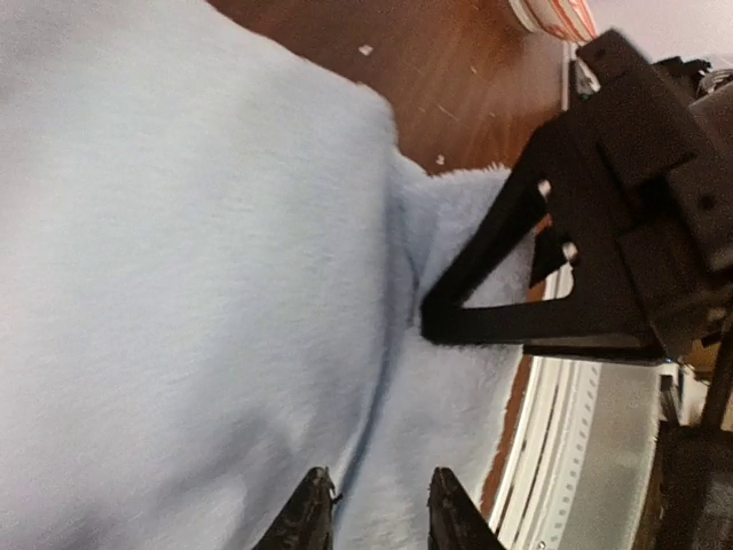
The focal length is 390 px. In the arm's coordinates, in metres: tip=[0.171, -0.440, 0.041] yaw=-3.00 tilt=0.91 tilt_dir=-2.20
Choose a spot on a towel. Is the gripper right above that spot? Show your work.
Towel: at (225, 243)
Going straight down, the gripper lands at: (314, 460)
Error right in the picture ≈ -0.034 m
Error up in the picture ≈ 0.066 m
Picture right, in the arm's axes = (cos(yaw), sin(yaw)) = (cos(-3.00), sin(-3.00)) = (-0.990, -0.141)
Picture up, in the arm's axes = (-sin(yaw), cos(yaw)) = (0.141, -0.990)
Move = error right × picture right + error up × picture up = -0.034 × (-0.990, -0.141) + 0.066 × (0.141, -0.990) = (0.043, -0.061) m
Goal = tip + move = (0.171, -0.440) + (0.043, -0.061) = (0.214, -0.501) m
Length of the move = √(0.043² + (-0.061)²) = 0.075 m
Lined up (within 0.02 m)? 0.075 ≥ 0.02, so no
